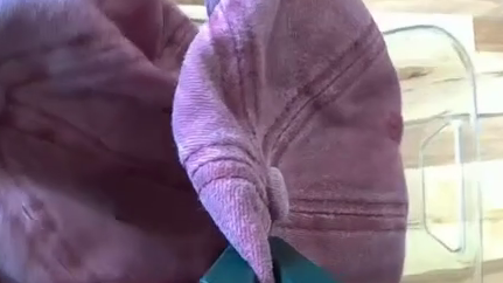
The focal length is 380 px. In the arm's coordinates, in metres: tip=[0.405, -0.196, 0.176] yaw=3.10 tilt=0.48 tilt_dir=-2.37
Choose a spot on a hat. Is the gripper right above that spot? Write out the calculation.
Hat: at (91, 98)
Where the gripper would land: (165, 217)
Gap right in the image ≈ -0.047 m
Gap up in the image ≈ 0.050 m
Image right, in the arm's axes = (cos(yaw), sin(yaw)) = (cos(3.10), sin(3.10)) = (-0.999, 0.042)
Image up, in the arm's axes = (-sin(yaw), cos(yaw)) = (-0.042, -0.999)
Move = gap right × image right + gap up × image up = -0.047 × (-0.999, 0.042) + 0.050 × (-0.042, -0.999) = (0.045, -0.052) m
New position = tip + move = (0.405, -0.196) + (0.045, -0.052) = (0.450, -0.248) m
Distance to move = √(0.045² + (-0.052)²) = 0.069 m
Lined up (within 0.02 m)? 0.069 ≥ 0.02, so no
